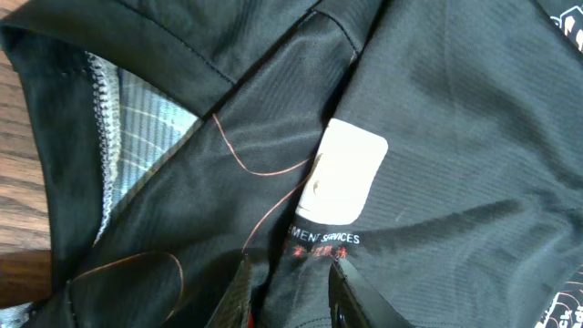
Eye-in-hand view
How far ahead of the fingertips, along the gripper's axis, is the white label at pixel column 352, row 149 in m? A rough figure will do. Approx. 0.05 m
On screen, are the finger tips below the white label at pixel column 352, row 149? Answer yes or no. Yes
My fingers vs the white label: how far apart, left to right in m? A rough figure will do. 0.03 m right
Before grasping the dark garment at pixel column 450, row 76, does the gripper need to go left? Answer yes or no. No
